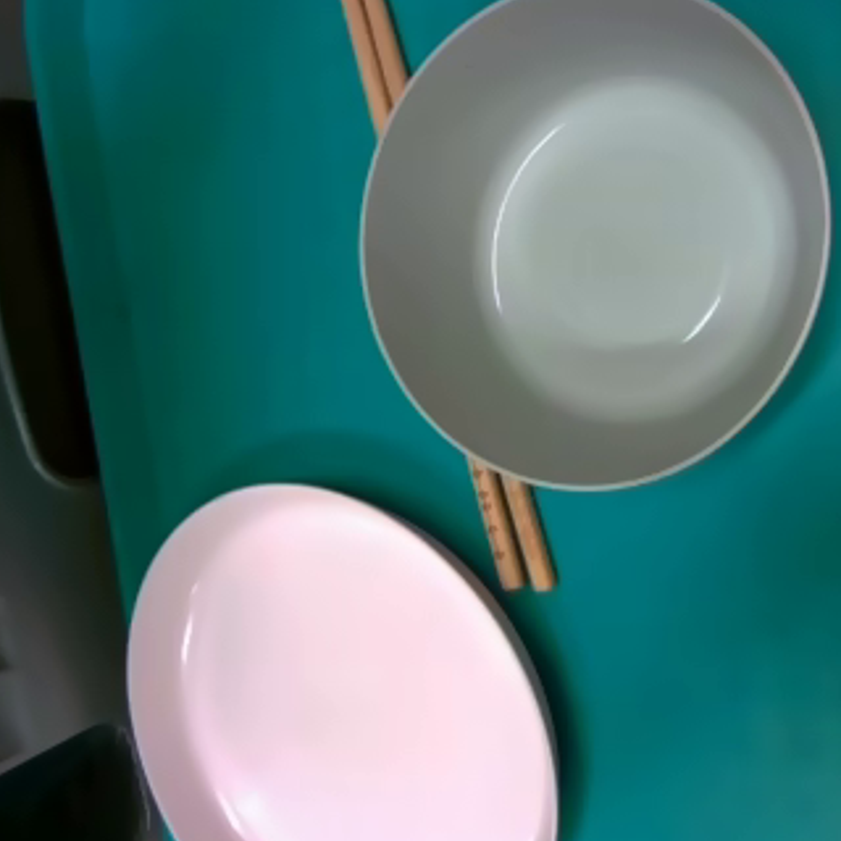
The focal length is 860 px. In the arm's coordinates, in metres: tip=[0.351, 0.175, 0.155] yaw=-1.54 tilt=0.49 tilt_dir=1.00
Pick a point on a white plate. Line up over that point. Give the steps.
White plate: at (337, 713)
Spot straight below the gripper: (776, 505)
Gap right in the image ≈ -0.156 m
Gap up in the image ≈ -0.093 m
Image right, in the arm's axes = (cos(yaw), sin(yaw)) = (cos(-1.54), sin(-1.54)) = (0.031, -1.000)
Image up, in the arm's axes = (-sin(yaw), cos(yaw)) = (1.000, 0.031)
Move = gap right × image right + gap up × image up = -0.156 × (0.031, -1.000) + (-0.093) × (1.000, 0.031) = (-0.098, 0.153) m
Goal = tip + move = (0.351, 0.175) + (-0.098, 0.153) = (0.253, 0.328) m
Distance to move = √((-0.098)² + 0.153²) = 0.182 m
Lined up already (within 0.02 m)? 0.182 ≥ 0.02, so no
